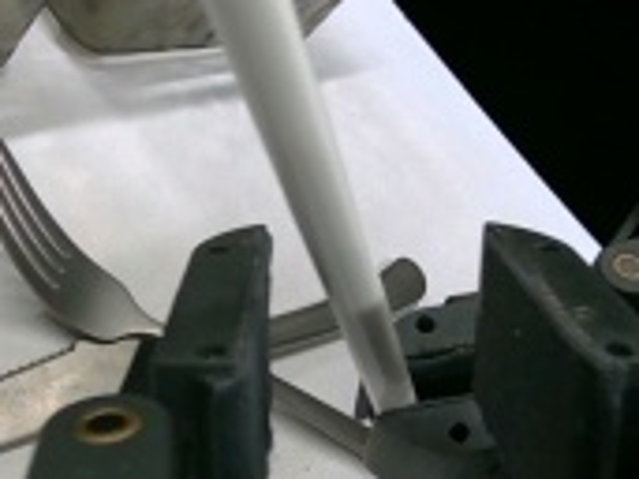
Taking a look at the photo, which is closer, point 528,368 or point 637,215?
point 528,368

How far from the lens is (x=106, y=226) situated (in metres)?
0.238

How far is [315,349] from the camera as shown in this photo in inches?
10.58

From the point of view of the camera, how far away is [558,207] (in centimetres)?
47.9

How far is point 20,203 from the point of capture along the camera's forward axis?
0.697 feet

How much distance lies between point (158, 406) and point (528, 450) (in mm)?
39

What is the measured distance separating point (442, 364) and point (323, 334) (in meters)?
0.149

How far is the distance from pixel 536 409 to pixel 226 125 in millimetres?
241

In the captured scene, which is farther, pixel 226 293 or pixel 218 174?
pixel 218 174

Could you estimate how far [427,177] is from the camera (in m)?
0.394

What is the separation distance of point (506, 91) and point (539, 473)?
3.550 ft

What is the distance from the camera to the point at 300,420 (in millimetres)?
244

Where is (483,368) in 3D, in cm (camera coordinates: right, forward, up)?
(2.4, 11.7, -1.9)

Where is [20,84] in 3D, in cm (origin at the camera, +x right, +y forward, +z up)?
(-9.2, 24.7, 4.8)

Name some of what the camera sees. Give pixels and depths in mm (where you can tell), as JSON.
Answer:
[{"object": "fork", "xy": [42, 245], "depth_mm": 212}, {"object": "long white chopstick", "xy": [259, 28]}]

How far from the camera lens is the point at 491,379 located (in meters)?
0.114

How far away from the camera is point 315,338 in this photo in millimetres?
271

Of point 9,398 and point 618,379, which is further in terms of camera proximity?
point 9,398
